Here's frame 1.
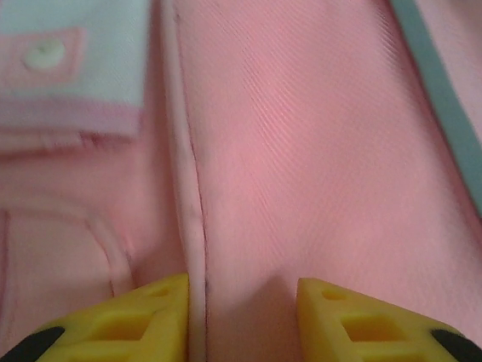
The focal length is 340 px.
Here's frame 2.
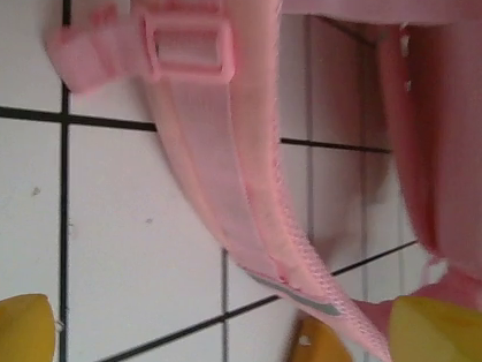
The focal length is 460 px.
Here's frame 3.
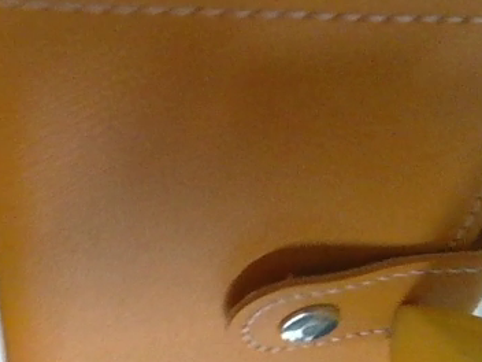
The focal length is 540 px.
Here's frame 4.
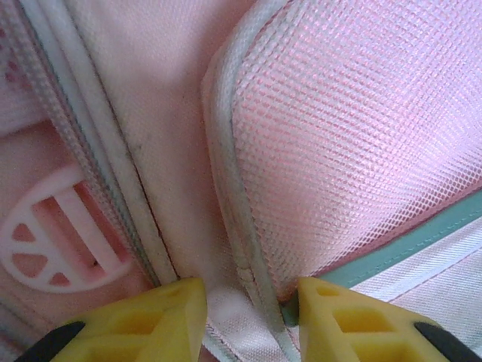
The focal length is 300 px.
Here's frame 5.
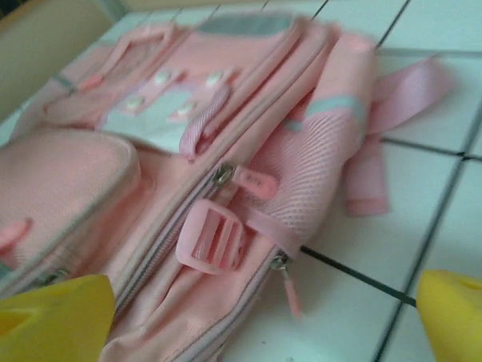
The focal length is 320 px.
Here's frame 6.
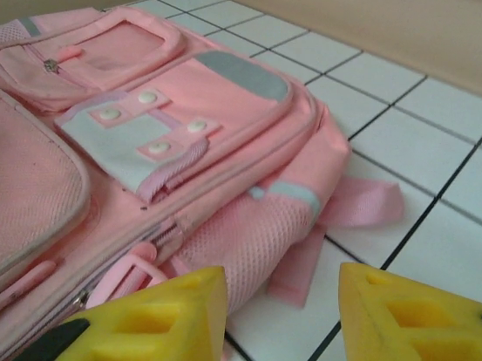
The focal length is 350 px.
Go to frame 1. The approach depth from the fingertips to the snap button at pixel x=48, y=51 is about 6cm.
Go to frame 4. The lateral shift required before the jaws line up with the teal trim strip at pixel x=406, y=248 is 6cm right.
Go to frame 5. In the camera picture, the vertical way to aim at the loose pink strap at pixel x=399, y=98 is up.
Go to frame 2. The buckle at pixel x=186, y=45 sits 9cm from the gripper's fingertips.
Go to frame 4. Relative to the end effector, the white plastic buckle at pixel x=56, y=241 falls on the left.
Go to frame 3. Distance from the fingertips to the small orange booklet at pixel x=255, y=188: 4cm.
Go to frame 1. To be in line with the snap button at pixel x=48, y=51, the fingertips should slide 7cm left.
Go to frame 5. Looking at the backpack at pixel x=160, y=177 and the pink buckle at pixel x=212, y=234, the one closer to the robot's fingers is the pink buckle.
